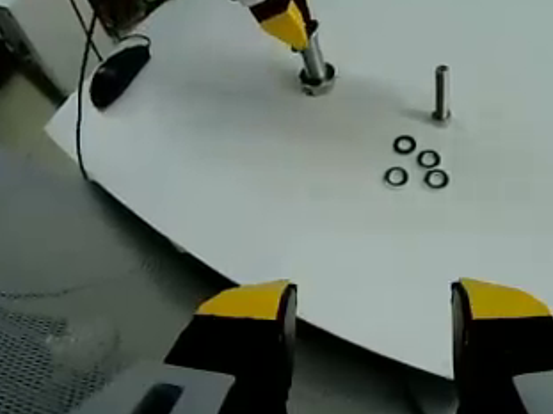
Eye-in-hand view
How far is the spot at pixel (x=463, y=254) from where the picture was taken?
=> About 0.235 metres from the camera.
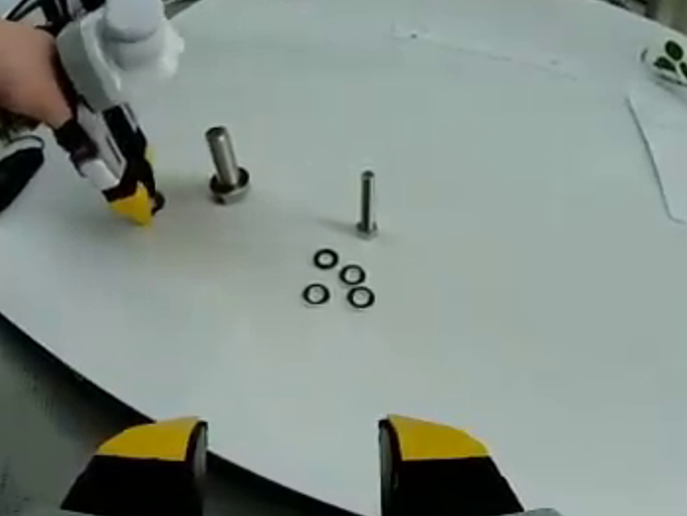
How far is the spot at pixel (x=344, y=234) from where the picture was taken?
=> About 0.327 metres from the camera.
